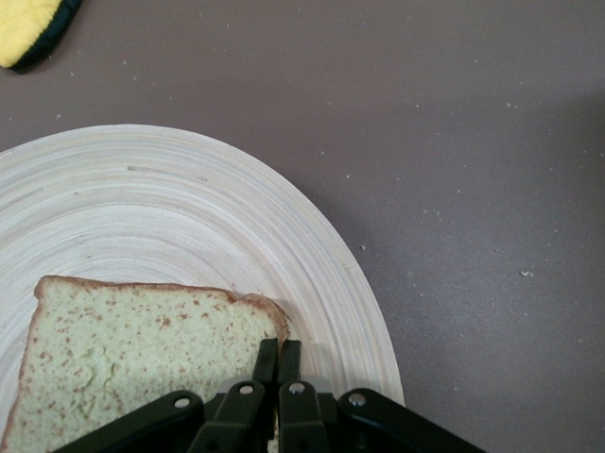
Can you see a plate?
Yes
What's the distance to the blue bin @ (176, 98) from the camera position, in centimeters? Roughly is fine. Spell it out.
Not in the image
depth of the bread @ (132, 350)
Report lengths in centimeters. Roughly is fine. Spell it out.
Sixteen centimetres
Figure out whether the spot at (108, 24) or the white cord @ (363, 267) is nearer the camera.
No white cord in view
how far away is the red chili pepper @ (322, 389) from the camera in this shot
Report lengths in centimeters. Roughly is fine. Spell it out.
No red chili pepper in this image
